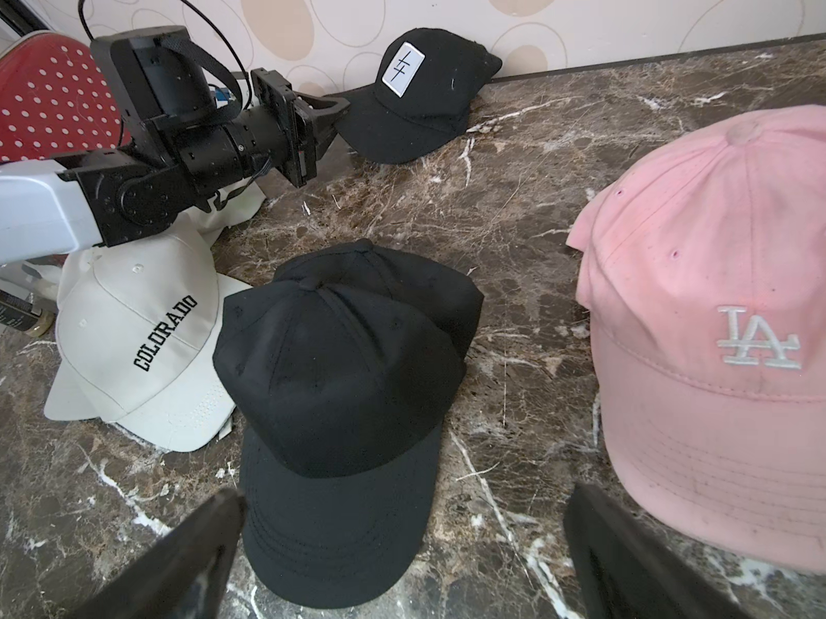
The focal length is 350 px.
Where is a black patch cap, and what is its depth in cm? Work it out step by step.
Position in the image: (417, 102)
Edge pixels: (381, 60), (459, 135)
Size in the image = sqrt((459 - 381)^2 + (135 - 60)^2) = 108 px
Physical size: about 12.6 cm
Distance from the camera = focal length * physical size / size in the image = 350 * 12.6 / 108 = 40.8 cm
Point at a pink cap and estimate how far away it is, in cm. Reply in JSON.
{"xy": [749, 331], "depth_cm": 19.0}
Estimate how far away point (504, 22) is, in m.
0.430
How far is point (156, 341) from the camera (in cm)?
33.9
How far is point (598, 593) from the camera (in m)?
0.082
